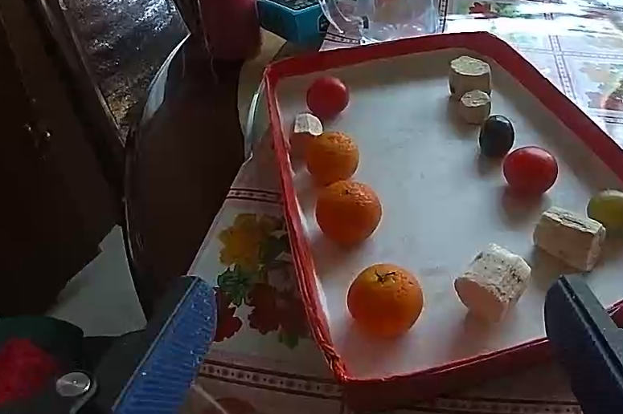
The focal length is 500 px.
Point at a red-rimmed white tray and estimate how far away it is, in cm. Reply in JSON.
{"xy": [445, 199], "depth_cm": 30.3}
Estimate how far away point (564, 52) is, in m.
0.468
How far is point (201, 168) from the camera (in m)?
0.390
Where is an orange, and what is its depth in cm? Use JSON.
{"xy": [383, 297], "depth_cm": 21.4}
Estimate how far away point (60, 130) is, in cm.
104.1
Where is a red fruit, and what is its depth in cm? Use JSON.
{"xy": [530, 170], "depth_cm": 28.8}
